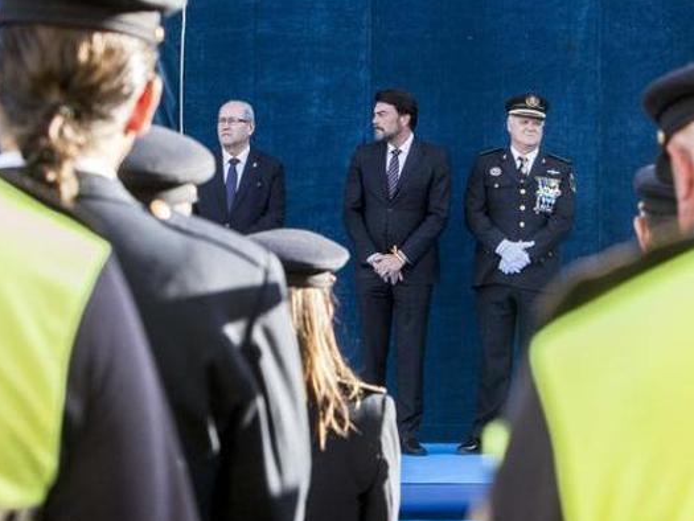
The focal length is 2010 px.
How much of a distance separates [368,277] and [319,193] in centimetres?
62

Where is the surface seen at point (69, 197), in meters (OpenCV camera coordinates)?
(-0.32, -0.07, 2.31)

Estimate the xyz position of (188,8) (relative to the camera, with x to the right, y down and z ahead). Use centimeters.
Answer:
(-82, -130, 1035)

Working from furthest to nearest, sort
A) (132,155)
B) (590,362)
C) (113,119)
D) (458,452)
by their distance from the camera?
1. (458,452)
2. (132,155)
3. (113,119)
4. (590,362)

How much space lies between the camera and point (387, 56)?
406 inches

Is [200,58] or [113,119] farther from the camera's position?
[200,58]

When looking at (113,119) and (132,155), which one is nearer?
(113,119)

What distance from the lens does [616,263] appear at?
1.22 meters

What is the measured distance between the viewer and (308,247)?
3909 mm

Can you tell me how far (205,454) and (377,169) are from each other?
293 inches

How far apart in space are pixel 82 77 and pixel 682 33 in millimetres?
8124

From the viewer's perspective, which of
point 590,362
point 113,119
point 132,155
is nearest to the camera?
point 590,362

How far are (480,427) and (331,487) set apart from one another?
6082 mm

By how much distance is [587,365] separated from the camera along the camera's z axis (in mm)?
1152

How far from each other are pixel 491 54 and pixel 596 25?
0.56 meters

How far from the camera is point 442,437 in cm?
1034

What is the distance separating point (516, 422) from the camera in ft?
3.85

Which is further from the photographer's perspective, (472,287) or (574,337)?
(472,287)

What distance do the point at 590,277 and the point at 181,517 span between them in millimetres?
497

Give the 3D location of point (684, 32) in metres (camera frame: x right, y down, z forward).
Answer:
(1.71, -1.16, 10.15)

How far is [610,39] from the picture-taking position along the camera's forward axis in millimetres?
10162

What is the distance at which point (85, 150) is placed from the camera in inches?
91.5

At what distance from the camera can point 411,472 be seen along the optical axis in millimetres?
8142
